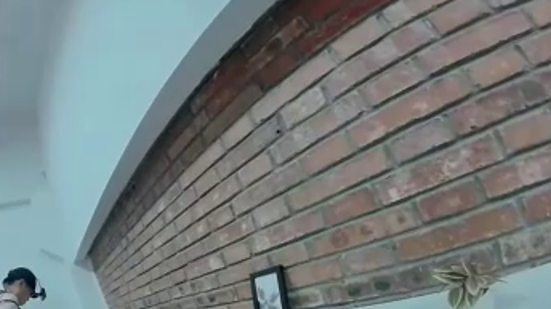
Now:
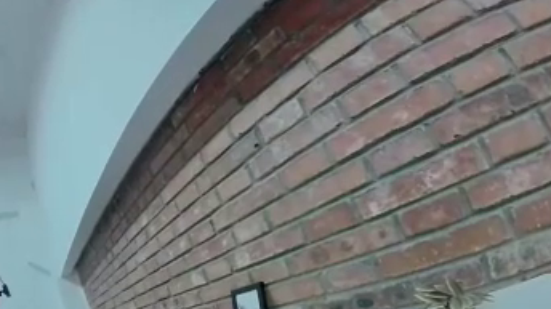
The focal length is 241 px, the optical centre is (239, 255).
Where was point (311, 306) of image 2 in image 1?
[329, 289]
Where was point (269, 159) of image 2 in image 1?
[291, 145]
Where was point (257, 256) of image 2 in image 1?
[276, 240]
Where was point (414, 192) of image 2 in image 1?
[432, 180]
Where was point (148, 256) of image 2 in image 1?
[164, 241]
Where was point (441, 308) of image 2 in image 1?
[457, 287]
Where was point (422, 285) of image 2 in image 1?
[439, 267]
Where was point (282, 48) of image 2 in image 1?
[305, 37]
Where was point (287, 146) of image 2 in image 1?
[309, 133]
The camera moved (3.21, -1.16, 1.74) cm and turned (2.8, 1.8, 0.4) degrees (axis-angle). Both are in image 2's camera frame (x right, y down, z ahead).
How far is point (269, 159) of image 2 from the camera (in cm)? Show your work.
In image 1: (291, 145)
Lens distortion: too large to triangulate
Depth ≈ 50.6 cm
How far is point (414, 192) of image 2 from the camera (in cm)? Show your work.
In image 1: (432, 180)
Lens distortion: too large to triangulate
Depth ≈ 34.6 cm
